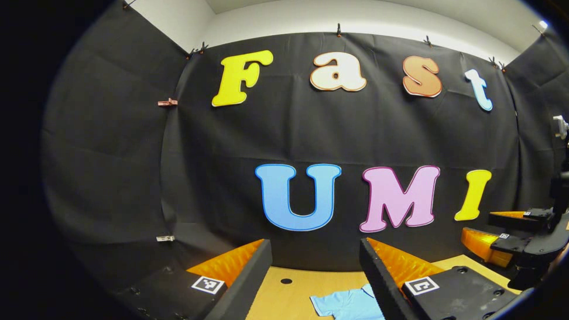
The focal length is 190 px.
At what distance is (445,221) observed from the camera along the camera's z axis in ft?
1.87

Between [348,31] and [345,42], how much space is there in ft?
0.45

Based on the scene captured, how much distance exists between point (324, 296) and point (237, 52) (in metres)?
1.38

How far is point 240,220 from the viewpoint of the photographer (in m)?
0.78

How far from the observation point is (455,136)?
0.55m

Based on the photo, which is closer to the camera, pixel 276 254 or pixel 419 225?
pixel 419 225

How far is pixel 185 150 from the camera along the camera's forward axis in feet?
2.60

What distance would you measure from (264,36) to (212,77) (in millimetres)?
386

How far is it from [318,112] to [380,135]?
0.27m

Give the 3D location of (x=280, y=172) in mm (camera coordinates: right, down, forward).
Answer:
(-18, 53, 711)

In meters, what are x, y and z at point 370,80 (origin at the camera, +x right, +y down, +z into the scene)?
(0.363, -0.398, 0.683)

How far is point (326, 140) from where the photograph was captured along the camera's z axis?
695mm

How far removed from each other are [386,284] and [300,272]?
0.92 metres

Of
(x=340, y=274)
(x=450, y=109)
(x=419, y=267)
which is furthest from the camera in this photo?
(x=340, y=274)

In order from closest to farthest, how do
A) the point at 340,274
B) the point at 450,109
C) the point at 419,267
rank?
the point at 419,267, the point at 450,109, the point at 340,274

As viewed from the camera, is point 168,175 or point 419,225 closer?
point 419,225

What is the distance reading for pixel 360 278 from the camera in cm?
67.0

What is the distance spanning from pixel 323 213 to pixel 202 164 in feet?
1.85

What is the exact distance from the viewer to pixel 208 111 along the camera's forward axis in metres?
0.80

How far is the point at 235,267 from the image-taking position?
0.334 ft

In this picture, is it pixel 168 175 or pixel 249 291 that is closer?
pixel 249 291

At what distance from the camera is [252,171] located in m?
0.74

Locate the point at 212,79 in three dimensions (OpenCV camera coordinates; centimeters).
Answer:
(-38.8, -45.3, 82.9)
